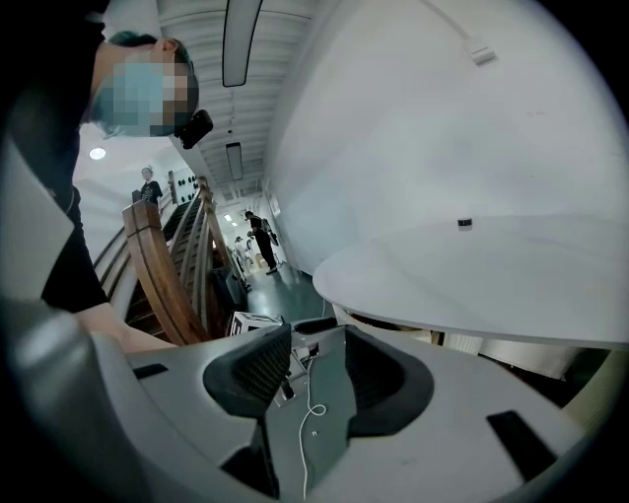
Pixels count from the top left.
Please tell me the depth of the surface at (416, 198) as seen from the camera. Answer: 23.3 inches
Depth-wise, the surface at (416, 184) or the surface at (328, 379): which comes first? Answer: The surface at (416, 184)
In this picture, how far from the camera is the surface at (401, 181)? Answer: 24.7 inches
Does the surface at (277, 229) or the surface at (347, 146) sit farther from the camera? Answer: The surface at (277, 229)
